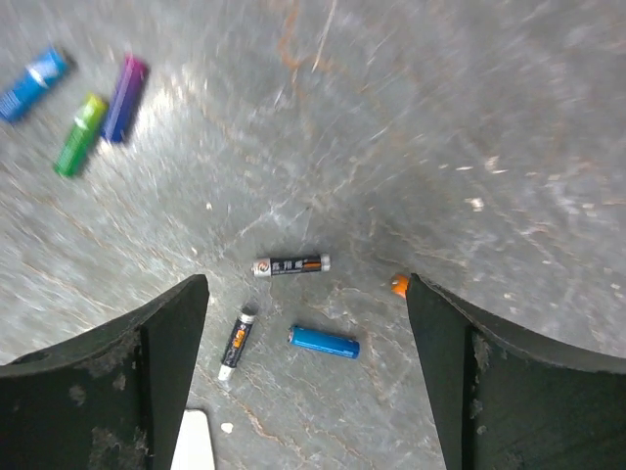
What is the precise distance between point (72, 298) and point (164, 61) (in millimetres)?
136

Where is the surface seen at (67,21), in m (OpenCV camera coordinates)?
(-0.118, -0.104, 0.184)

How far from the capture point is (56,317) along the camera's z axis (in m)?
0.209

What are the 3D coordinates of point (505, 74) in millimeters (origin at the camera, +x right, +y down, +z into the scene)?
(110, -91, 215)

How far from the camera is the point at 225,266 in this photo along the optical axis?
0.707 ft

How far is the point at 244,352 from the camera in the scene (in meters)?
0.226

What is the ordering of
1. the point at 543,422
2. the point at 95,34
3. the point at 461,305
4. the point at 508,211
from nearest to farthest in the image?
1. the point at 543,422
2. the point at 461,305
3. the point at 95,34
4. the point at 508,211

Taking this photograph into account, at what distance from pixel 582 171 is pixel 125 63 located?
0.266 m

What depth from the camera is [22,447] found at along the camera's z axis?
0.188 feet

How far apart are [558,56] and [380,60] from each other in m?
0.105

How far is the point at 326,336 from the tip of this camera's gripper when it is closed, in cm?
8.6

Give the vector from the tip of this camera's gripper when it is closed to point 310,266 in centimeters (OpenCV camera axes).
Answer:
(0.2, -0.1, 6.4)

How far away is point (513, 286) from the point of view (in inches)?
9.48

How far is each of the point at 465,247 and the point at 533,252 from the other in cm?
4.7

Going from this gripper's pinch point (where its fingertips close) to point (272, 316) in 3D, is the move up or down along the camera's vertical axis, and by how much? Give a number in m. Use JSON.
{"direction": "down", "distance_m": 0.029}

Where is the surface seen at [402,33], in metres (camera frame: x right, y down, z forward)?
(0.049, -0.108, 0.204)

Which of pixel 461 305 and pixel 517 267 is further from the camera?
pixel 517 267

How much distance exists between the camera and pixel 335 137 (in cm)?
21.0

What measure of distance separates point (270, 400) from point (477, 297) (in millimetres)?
144

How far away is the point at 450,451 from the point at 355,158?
15.0 cm

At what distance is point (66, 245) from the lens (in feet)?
0.664

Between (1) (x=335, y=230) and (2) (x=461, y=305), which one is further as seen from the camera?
(1) (x=335, y=230)

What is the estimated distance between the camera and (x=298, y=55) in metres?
0.200

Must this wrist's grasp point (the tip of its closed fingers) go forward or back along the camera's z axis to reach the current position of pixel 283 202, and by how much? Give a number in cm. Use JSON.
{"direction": "forward", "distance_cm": 6.4}

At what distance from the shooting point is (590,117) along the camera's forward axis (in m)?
0.226

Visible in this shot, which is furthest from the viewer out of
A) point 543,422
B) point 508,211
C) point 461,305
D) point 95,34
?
point 508,211

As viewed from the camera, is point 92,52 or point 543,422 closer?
point 543,422
